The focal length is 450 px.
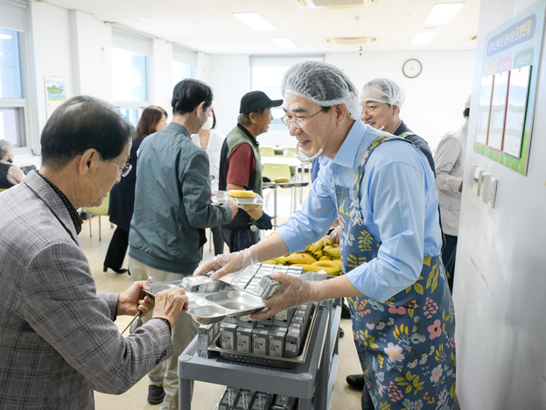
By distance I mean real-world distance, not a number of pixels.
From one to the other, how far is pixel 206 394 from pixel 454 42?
30.6 ft

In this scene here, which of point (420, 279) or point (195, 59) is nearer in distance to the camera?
point (420, 279)

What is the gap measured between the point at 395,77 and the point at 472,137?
975cm

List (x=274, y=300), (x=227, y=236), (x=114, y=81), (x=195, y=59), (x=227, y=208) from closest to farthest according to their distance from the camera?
1. (x=274, y=300)
2. (x=227, y=208)
3. (x=227, y=236)
4. (x=114, y=81)
5. (x=195, y=59)

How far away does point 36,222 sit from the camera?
35.8 inches

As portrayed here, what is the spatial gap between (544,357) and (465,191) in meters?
1.30

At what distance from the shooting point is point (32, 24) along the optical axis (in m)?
5.54

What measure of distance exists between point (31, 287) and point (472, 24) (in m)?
8.09

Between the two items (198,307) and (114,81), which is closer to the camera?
(198,307)

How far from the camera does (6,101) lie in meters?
5.41

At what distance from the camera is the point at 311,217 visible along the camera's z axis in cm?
176

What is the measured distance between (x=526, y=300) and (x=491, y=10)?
4.41 feet

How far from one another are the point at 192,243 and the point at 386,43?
8.77 meters

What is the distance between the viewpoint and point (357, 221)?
1392 mm

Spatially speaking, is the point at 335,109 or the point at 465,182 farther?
the point at 465,182

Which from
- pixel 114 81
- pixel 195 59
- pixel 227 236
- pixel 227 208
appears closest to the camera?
pixel 227 208

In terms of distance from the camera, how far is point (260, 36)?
28.4ft

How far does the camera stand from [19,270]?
2.87 feet

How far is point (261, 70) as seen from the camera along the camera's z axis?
1209 centimetres

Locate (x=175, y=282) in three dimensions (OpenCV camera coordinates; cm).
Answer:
(-34, 27, 154)

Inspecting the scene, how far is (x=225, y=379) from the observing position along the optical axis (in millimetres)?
1465

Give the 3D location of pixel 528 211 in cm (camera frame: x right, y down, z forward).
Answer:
(78, 2, 142)

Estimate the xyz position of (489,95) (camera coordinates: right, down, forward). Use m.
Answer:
(0.91, -0.47, 1.95)
